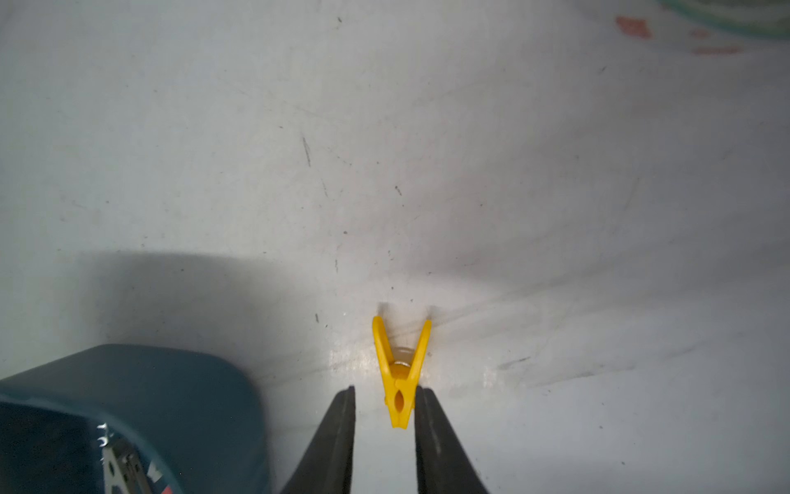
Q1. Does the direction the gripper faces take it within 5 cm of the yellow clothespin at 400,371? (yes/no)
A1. yes

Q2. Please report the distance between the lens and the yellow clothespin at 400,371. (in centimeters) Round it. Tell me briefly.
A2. Looks like 14 cm.

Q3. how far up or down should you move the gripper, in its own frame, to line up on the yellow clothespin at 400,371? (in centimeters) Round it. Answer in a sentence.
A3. You'd move 3 cm down.

